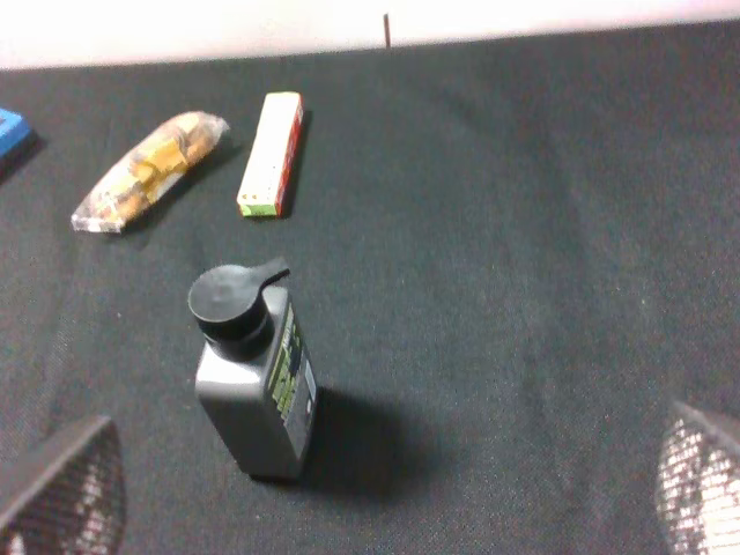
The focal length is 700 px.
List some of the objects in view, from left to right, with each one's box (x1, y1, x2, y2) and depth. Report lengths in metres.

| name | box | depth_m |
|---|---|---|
| blue object | [0, 109, 31, 161] | 0.604 |
| packaged bread | [72, 112, 229, 232] | 0.541 |
| gray plastic bottle | [188, 258, 318, 480] | 0.328 |
| white toothpaste box | [237, 91, 303, 216] | 0.537 |

